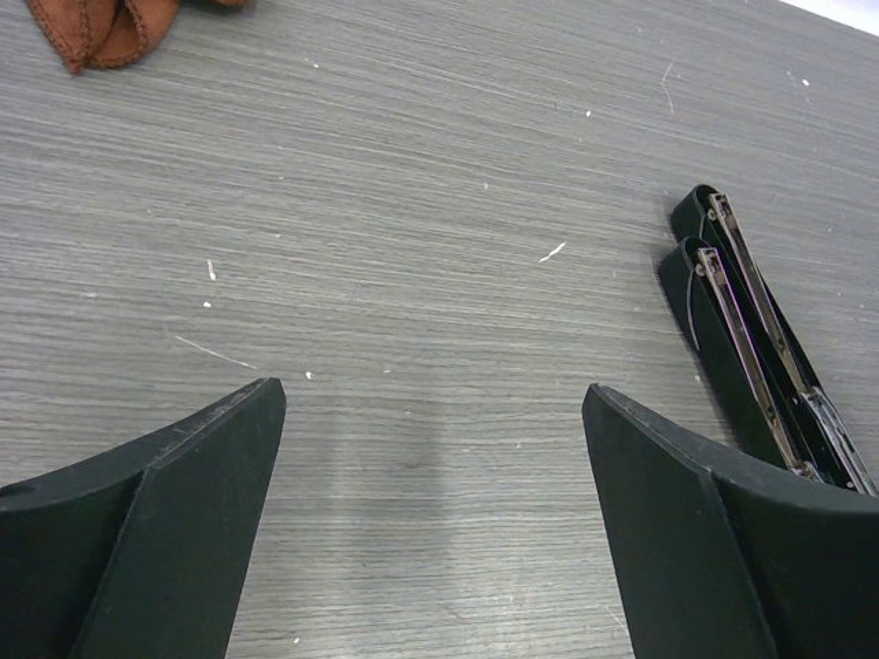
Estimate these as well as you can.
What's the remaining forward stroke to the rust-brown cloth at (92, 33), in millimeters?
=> Around 190 mm to go.
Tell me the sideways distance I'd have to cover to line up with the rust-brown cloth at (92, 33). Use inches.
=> Should be 6.5 in left.
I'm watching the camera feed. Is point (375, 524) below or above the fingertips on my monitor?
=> In the photo, point (375, 524) is below the fingertips.
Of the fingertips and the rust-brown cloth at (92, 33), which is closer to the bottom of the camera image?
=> The fingertips are nearer the bottom of the camera image than the rust-brown cloth at (92, 33).
